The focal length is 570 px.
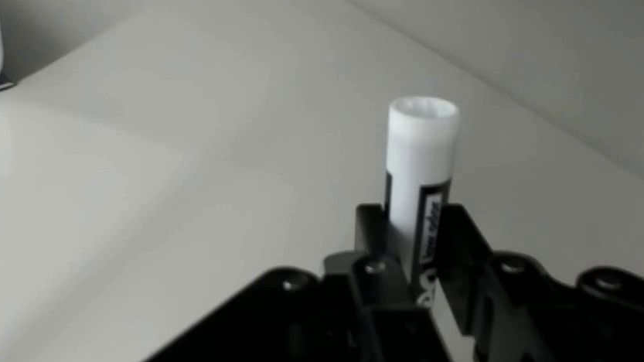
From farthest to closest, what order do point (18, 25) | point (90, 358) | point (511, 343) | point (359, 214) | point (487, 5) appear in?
1. point (487, 5)
2. point (18, 25)
3. point (90, 358)
4. point (359, 214)
5. point (511, 343)

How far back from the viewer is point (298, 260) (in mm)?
246

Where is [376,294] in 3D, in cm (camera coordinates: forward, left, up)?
(11.7, -1.1, -2.3)

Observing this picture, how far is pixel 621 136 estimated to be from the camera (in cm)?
40.2

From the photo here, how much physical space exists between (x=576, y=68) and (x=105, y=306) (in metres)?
0.338

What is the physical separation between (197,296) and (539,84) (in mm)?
305

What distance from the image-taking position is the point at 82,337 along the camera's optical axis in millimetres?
196

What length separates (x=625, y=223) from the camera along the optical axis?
1.093 ft

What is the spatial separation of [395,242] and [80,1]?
278 mm

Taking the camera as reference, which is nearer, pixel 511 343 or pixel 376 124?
pixel 511 343

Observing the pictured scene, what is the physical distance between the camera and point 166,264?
0.742ft

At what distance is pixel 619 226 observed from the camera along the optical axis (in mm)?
330

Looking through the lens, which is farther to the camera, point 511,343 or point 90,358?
point 90,358

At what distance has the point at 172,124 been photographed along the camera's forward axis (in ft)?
0.934

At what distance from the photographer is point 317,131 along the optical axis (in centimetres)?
31.4

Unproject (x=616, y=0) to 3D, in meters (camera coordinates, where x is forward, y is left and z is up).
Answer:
(0.359, -0.183, 0.112)

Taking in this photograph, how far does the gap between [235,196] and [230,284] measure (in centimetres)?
4.9

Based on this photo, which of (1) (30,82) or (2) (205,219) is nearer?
(2) (205,219)

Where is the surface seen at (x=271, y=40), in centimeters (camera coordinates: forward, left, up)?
(36.7, 3.3, 9.1)

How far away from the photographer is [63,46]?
304 mm

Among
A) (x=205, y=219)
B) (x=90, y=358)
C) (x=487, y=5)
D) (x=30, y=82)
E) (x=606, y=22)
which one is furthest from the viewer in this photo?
(x=487, y=5)

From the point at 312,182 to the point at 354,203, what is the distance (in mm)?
23

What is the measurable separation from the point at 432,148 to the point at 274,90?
0.198 meters
